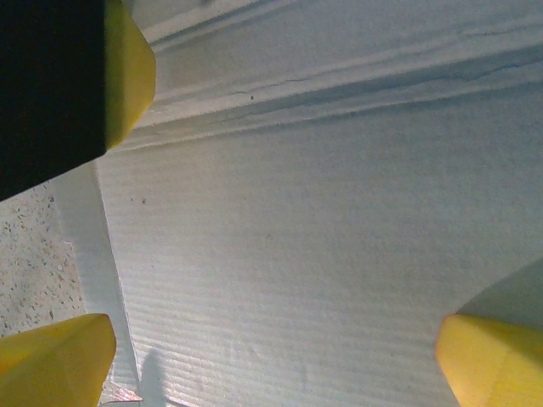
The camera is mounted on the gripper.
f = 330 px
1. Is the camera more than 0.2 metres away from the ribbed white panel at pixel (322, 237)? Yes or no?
No
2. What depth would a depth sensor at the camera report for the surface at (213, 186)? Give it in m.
Depth: 0.118 metres.
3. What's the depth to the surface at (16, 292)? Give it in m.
Close to 0.208 metres.
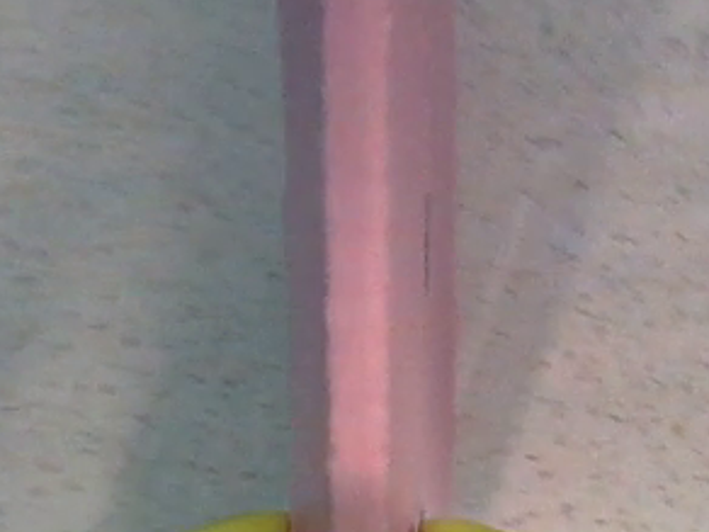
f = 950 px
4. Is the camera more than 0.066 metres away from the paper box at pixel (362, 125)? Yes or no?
Yes
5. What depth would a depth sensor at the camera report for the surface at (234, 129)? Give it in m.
Depth: 0.322 metres.
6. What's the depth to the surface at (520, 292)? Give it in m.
Close to 0.327 metres.
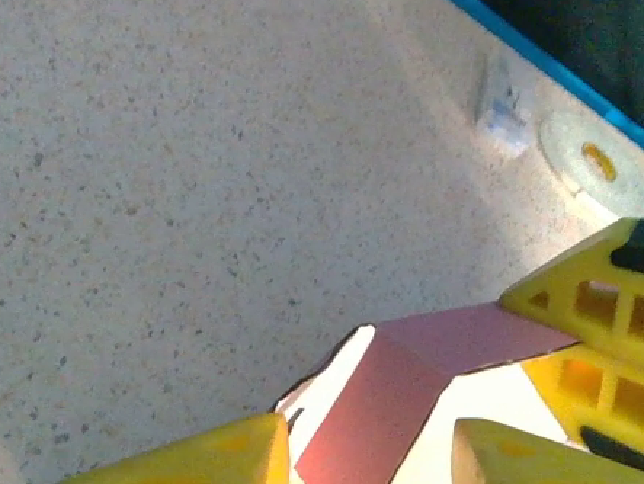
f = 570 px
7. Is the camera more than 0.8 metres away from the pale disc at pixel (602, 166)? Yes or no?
No
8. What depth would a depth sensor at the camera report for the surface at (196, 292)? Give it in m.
Depth: 0.254 metres.
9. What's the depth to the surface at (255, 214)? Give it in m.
Close to 0.292 metres.
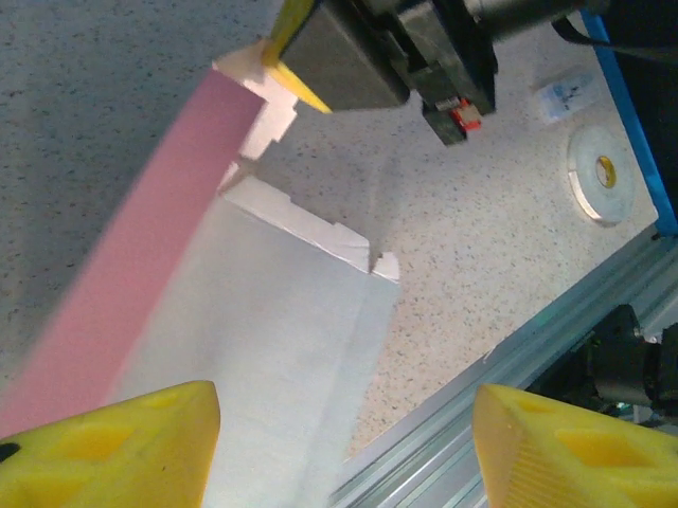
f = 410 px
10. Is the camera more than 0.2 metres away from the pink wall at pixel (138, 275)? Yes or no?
No
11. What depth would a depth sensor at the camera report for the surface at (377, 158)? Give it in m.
Depth: 0.361 metres.
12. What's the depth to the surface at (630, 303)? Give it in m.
Close to 0.511 metres.
